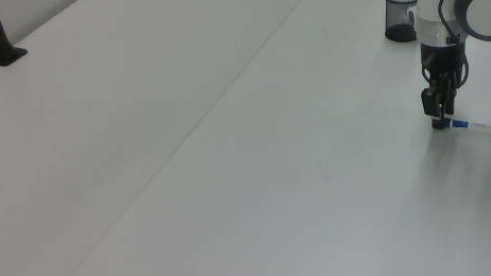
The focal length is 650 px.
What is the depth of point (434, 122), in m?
1.17
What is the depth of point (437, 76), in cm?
110.6
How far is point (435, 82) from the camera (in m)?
1.11
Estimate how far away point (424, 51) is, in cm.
110.0
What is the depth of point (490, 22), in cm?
91.4
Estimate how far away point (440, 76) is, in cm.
110.6
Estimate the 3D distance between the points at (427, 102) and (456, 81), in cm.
8.3
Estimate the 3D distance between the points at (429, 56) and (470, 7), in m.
0.18
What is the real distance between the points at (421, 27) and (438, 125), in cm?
19.8
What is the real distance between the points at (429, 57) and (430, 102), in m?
0.08
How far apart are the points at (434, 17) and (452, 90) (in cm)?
19.0
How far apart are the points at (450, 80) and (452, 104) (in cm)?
9.1
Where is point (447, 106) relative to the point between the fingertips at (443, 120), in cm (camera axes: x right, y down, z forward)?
0.9, -2.6, 0.7
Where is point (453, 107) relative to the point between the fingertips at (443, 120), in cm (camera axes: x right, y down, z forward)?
1.8, -2.4, 0.2
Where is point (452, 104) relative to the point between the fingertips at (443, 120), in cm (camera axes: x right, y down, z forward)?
1.6, -3.0, -0.1
